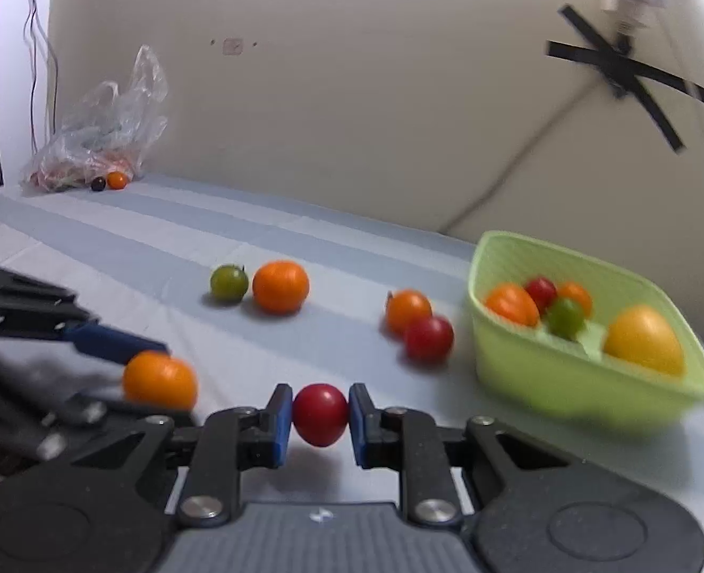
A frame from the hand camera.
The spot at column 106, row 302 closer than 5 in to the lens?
no
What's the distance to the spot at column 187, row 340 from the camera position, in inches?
It's roughly 8.2 in from the lens.
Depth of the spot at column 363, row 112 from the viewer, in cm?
The camera is 41.5 cm from the spot at column 363, row 112.
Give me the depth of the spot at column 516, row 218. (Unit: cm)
It's 40.6 cm away.
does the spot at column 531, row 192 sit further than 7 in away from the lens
yes
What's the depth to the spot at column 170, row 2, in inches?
Roughly 16.5 in from the viewpoint.
